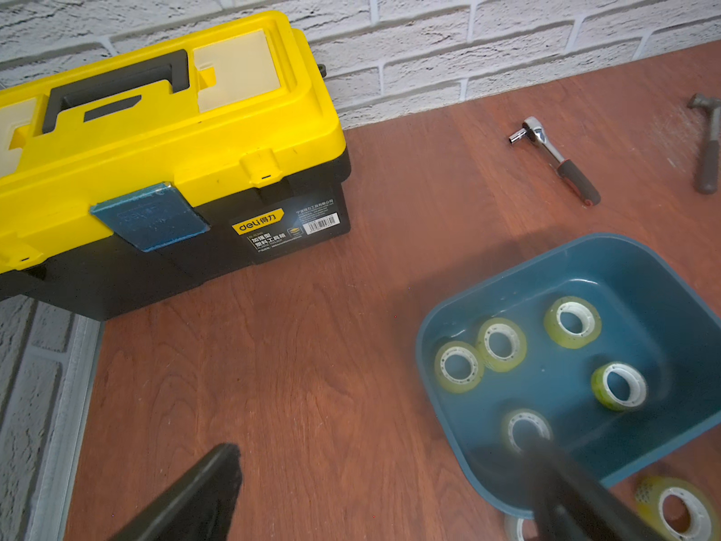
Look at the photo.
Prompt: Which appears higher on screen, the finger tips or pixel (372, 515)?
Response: the finger tips

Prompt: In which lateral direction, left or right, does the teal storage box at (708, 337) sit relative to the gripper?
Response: right

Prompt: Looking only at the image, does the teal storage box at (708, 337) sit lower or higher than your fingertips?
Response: higher

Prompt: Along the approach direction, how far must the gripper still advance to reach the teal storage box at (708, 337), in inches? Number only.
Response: 5.7

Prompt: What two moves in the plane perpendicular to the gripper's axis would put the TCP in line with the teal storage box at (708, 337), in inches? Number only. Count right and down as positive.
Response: 10.7, 2.7

